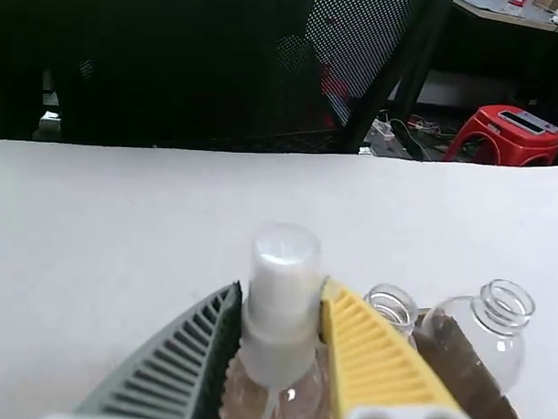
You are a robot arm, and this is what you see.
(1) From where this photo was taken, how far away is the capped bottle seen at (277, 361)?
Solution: approx. 12.6 cm
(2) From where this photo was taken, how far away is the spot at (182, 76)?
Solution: approx. 49.4 cm
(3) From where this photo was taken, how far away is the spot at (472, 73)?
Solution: approx. 211.9 cm
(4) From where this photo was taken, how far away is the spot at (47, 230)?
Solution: approx. 29.4 cm
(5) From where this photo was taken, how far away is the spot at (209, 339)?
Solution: approx. 9.9 cm
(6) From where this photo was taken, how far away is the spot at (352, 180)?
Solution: approx. 41.5 cm
